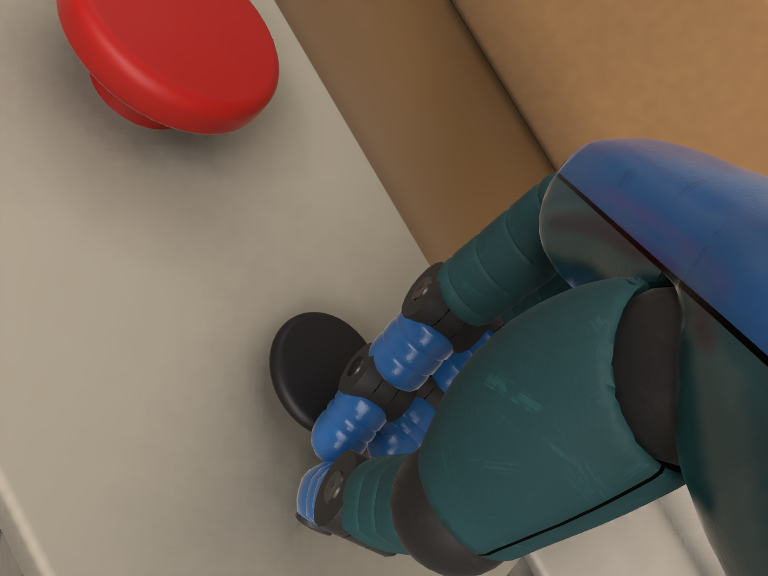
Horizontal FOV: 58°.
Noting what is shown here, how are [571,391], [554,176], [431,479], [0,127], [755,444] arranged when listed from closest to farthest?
[755,444], [571,391], [431,479], [554,176], [0,127]

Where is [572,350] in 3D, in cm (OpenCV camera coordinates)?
(2.3, 0.8, 8.5)

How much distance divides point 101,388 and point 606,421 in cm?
11.6

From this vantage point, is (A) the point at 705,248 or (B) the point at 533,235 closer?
(A) the point at 705,248

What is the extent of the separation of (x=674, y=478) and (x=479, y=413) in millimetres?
25

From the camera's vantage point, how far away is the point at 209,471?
164 millimetres

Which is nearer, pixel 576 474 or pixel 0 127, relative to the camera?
pixel 576 474

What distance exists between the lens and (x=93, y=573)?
13.8cm

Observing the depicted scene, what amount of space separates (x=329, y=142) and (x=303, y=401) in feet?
0.36

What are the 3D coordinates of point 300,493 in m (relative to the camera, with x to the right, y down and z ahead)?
(-0.019, 0.048, 0.162)

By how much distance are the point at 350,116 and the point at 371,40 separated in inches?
2.34

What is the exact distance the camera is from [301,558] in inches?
6.66

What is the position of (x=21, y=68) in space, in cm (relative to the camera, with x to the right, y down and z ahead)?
(-9.4, -5.7, 18.0)

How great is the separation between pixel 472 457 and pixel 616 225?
39 millimetres

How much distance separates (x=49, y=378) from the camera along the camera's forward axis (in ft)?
0.49

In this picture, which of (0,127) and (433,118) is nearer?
(0,127)

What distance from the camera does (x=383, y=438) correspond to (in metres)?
0.18

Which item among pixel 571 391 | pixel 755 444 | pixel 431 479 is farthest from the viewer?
pixel 431 479

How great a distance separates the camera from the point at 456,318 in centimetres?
15.6

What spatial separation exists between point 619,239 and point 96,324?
119 mm

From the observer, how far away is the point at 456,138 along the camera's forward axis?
0.34 metres

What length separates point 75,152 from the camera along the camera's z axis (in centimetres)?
17.9

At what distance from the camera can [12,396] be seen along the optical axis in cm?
14.3
